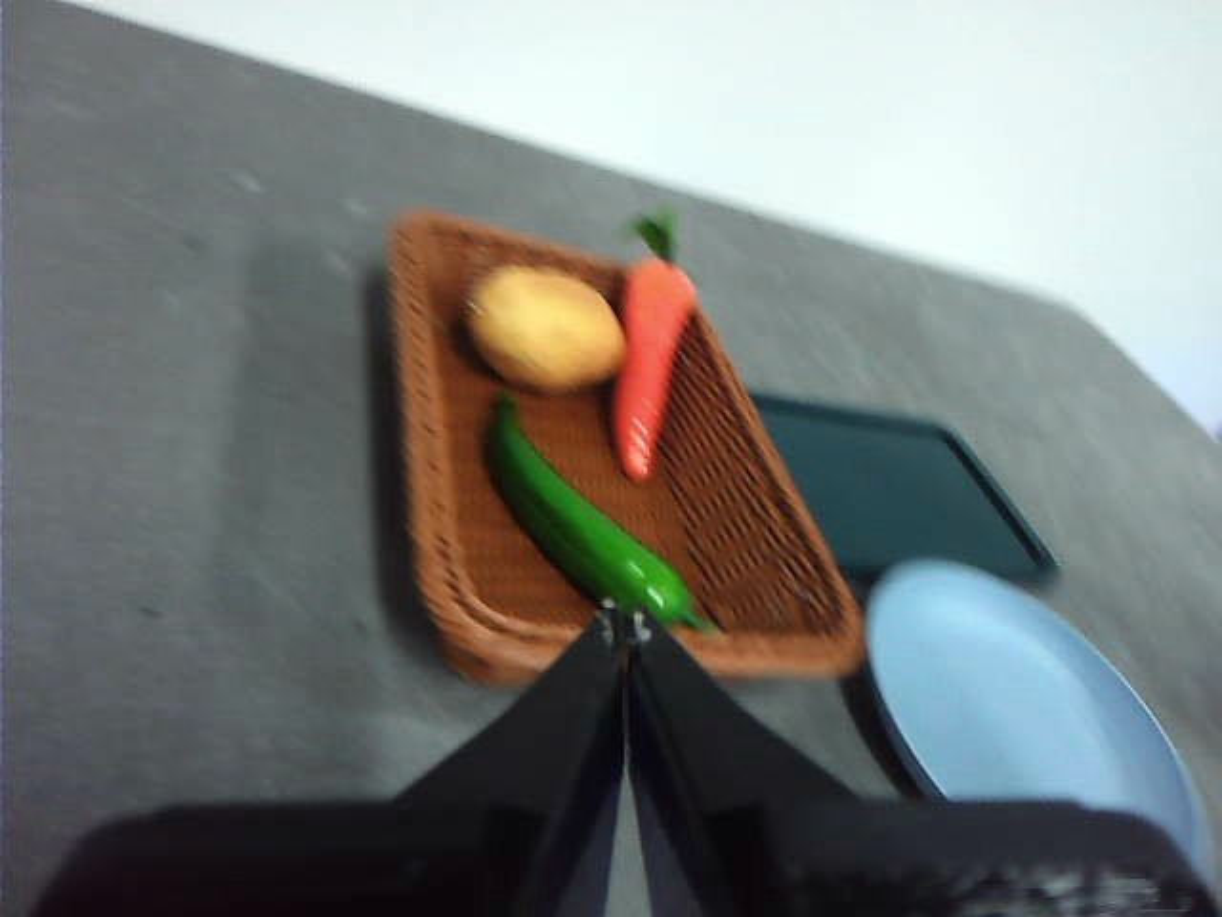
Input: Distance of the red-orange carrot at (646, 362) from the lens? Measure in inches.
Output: 18.7in.
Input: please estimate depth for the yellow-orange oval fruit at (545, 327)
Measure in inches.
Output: 17.4in.
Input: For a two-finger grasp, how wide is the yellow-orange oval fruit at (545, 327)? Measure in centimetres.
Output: 8.4cm.
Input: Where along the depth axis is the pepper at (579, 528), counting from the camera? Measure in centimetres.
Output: 37.9cm.
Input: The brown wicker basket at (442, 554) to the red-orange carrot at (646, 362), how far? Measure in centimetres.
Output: 20.5cm.
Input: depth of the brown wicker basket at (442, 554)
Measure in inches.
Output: 12.1in.
